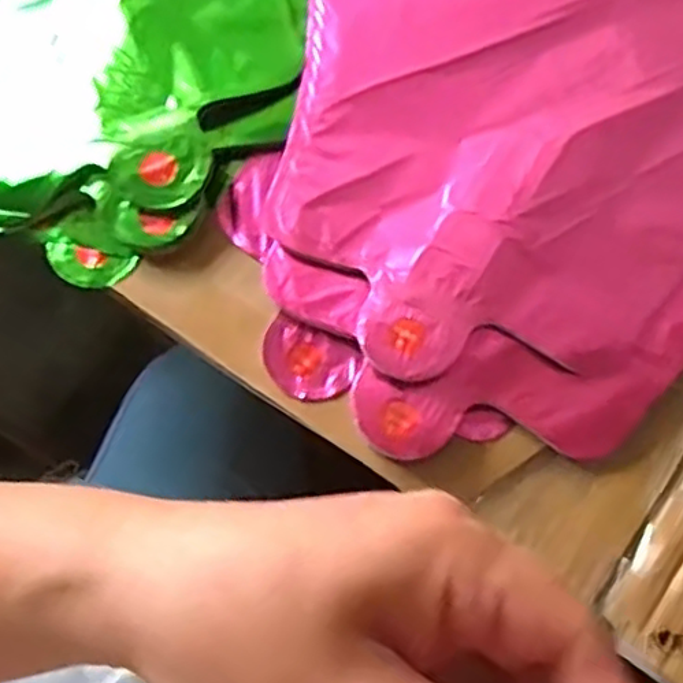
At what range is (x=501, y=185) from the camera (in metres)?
0.351

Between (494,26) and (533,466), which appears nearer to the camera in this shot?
(533,466)

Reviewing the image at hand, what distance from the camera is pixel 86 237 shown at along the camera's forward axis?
37.2cm

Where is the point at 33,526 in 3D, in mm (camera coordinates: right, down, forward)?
(-75, 46, 199)

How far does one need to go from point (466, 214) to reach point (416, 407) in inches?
3.46

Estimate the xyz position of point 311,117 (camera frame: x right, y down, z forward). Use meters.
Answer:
(-0.013, -0.101, 0.371)

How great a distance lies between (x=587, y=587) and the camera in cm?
31.3

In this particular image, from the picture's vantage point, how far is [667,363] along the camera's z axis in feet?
1.071

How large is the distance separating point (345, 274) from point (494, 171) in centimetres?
8.0

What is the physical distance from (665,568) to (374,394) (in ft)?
0.439

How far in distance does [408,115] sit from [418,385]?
0.127 metres

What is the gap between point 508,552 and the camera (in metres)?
0.183

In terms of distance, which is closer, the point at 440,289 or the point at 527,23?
the point at 440,289

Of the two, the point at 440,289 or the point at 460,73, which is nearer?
the point at 440,289

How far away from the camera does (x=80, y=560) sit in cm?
18.6

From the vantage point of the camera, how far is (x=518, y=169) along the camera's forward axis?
35.4 centimetres

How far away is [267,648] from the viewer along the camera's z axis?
0.555 ft

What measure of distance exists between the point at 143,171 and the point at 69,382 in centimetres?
82.5

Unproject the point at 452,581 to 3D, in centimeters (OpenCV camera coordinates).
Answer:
(2.5, 5.3, 17.6)

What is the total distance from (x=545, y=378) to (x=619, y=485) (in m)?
0.053

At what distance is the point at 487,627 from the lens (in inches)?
7.00
